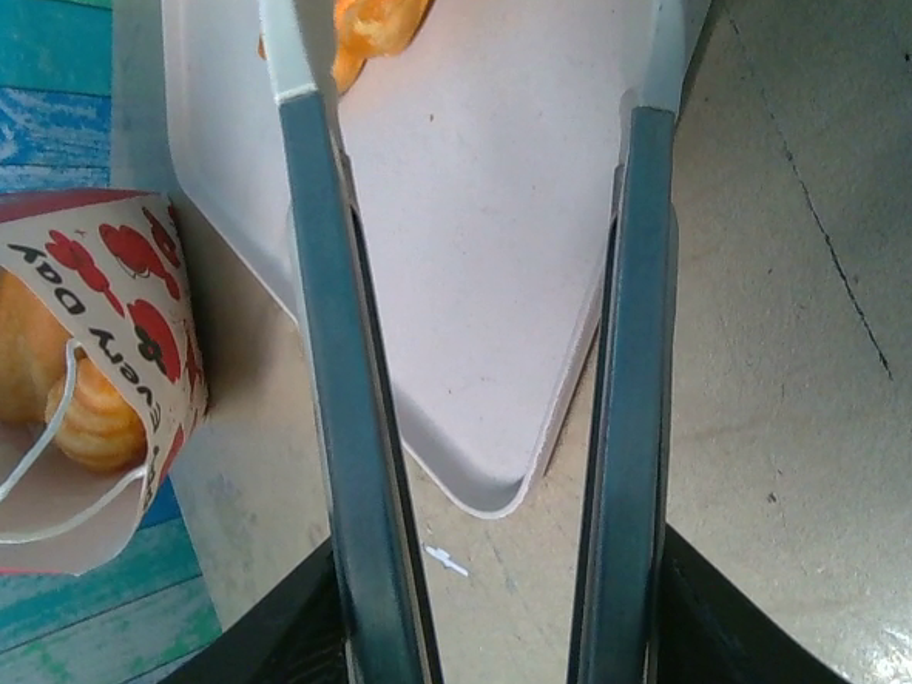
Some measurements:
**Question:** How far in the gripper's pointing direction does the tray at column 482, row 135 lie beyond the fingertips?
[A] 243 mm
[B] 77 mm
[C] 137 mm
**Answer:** [C] 137 mm

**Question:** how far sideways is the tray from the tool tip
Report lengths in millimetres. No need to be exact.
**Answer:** 7 mm to the left

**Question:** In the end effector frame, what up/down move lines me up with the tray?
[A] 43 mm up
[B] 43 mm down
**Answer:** [A] 43 mm up

